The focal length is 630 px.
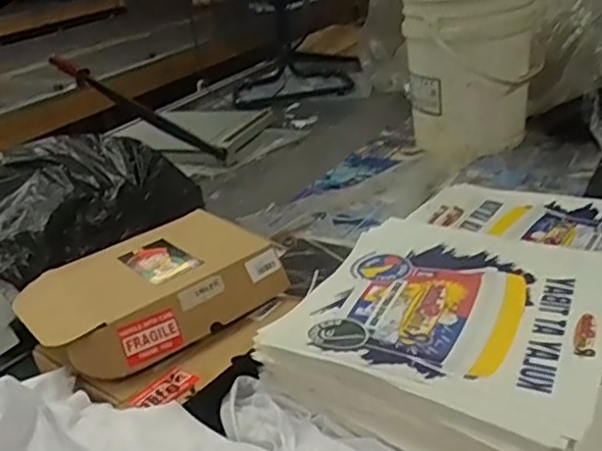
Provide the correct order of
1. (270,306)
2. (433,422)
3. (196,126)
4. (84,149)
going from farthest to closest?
(196,126) > (84,149) > (270,306) > (433,422)

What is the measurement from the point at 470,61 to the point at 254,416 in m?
1.019

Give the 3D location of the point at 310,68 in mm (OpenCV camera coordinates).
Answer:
(34, -574, 2301)

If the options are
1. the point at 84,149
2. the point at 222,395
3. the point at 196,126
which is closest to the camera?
the point at 222,395

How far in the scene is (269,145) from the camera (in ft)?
5.859

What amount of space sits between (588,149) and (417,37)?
1.508 feet

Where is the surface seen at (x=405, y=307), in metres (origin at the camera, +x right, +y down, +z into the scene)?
(0.134, 0.105, 0.809)

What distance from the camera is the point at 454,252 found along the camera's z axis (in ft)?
2.969

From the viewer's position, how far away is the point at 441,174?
1.372 meters

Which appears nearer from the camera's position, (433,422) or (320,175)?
(433,422)

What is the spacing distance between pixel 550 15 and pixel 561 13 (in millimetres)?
26

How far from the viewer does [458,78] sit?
138.9 cm

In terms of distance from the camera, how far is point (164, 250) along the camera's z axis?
929 mm

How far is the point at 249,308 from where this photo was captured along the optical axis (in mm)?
869

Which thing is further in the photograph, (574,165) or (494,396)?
(574,165)

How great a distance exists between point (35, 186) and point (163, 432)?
21.85 inches

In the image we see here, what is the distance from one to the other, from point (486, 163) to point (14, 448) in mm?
1127

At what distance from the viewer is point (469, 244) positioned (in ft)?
2.940

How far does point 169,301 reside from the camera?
808mm

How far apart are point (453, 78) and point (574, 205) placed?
41.4cm

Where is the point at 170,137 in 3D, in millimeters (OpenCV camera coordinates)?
(-333, -223, 1604)

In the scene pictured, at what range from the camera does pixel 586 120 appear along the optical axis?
136.2 centimetres

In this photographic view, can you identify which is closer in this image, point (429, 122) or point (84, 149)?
point (84, 149)
